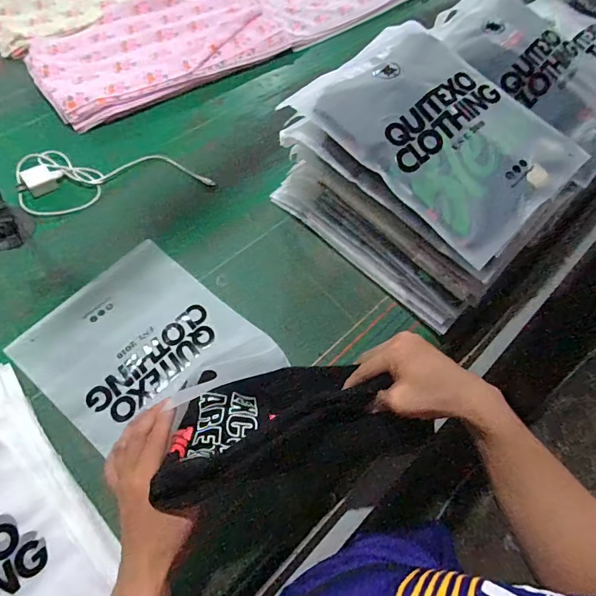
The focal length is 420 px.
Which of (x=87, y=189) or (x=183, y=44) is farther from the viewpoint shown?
(x=183, y=44)

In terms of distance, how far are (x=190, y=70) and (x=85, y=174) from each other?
0.300 metres

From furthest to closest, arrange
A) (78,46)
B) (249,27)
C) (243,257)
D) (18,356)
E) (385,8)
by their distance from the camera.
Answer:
(385,8)
(249,27)
(78,46)
(243,257)
(18,356)

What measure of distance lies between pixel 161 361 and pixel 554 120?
2.205ft

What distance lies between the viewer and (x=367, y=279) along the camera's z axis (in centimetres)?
68.0

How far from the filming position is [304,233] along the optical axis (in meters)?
0.715

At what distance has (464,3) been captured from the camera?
2.356 feet

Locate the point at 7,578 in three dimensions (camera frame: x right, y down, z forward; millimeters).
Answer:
(-301, 290, 441)

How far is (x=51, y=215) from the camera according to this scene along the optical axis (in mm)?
692

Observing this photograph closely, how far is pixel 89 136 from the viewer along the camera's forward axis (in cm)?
82.2

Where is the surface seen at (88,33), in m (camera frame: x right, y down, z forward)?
(-0.427, -0.539, 0.886)

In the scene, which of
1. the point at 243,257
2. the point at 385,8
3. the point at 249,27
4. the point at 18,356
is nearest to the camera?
the point at 18,356

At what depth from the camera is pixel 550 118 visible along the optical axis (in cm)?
62.4

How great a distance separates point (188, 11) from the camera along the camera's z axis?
0.929m

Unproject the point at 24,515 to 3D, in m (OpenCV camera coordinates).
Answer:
(-0.298, 0.237, 0.465)

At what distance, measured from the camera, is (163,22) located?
89.7 centimetres

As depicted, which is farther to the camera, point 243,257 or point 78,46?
point 78,46

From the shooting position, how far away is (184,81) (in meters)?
0.837

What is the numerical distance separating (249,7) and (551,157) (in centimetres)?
75.9

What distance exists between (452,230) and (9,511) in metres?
0.588

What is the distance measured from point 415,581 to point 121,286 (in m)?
0.535

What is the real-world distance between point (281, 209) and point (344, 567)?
0.527m

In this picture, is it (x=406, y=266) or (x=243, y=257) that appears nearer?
(x=406, y=266)
